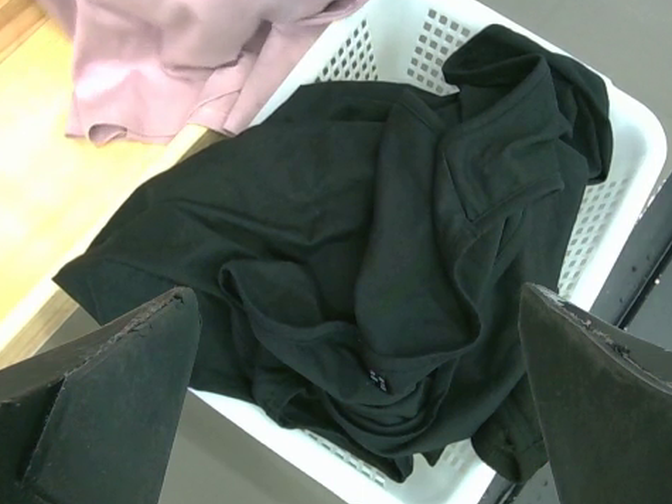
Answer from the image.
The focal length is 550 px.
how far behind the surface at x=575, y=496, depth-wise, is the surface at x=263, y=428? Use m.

approx. 0.242m

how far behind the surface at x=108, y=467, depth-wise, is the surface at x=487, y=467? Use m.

approx. 0.250m

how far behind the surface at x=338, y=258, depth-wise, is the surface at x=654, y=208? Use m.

approx. 0.143m

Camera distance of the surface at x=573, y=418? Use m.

approx. 0.111m

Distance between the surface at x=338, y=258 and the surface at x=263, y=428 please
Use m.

approx. 0.117m

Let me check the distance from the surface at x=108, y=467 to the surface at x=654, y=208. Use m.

approx. 0.528m

